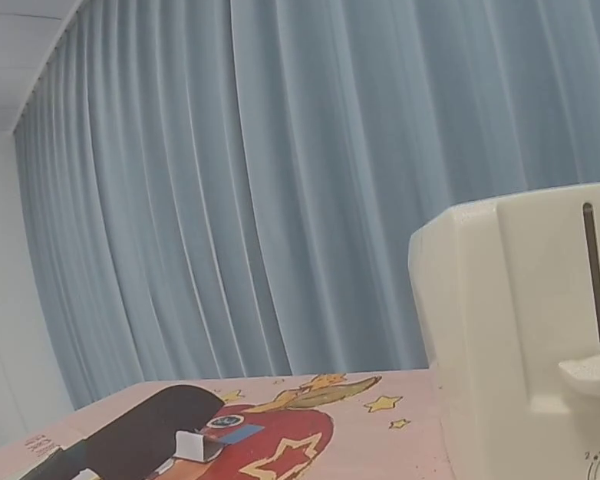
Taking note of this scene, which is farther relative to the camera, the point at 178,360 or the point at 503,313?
the point at 178,360

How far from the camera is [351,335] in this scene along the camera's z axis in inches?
45.76

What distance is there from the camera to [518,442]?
123mm

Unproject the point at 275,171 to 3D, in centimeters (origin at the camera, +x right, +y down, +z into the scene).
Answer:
(-7.8, -21.1, 131.2)

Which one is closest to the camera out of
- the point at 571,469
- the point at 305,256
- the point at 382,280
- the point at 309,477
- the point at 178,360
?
the point at 571,469

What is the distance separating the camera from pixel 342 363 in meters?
1.18

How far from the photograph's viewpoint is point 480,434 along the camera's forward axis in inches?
5.15

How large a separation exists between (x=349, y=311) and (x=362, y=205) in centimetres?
30.9

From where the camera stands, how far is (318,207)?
1.20 m

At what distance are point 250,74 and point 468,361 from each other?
136.8cm

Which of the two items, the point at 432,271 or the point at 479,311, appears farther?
the point at 432,271

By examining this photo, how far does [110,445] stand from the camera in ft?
1.18

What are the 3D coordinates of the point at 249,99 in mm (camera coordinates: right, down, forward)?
(-174, -447, 1350)

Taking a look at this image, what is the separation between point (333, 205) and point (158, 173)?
0.96 metres

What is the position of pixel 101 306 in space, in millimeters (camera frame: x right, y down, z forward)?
(-1187, 328, 2407)

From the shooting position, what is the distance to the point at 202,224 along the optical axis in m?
1.61

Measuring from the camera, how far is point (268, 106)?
132.7 cm

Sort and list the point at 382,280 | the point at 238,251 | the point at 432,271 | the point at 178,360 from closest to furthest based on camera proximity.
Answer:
1. the point at 432,271
2. the point at 382,280
3. the point at 238,251
4. the point at 178,360

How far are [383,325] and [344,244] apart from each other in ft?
0.85

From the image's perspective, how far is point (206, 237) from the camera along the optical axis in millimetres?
1595

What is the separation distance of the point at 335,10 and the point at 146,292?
4.805 feet

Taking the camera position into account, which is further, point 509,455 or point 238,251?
point 238,251

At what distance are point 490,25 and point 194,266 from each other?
4.310 feet
